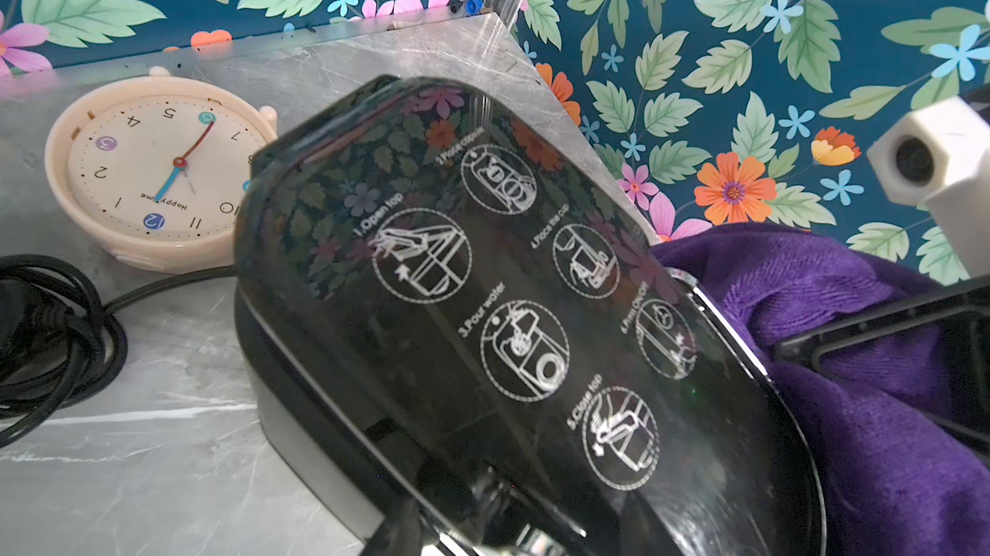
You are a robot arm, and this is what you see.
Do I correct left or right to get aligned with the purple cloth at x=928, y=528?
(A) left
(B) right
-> (B)
